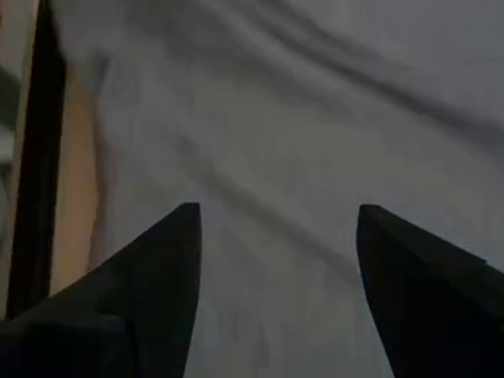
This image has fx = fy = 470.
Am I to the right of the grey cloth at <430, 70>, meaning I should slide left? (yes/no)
No.

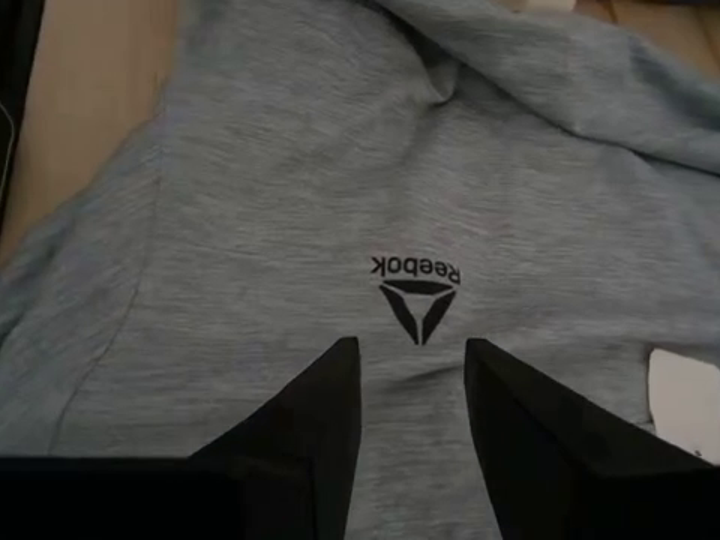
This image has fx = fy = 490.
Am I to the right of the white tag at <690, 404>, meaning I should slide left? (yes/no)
No.

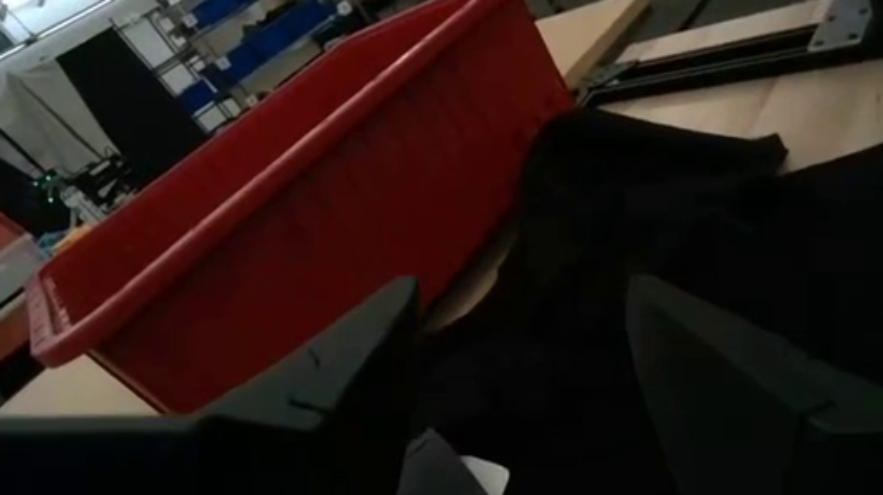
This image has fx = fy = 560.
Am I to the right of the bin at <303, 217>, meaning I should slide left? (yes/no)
Yes.

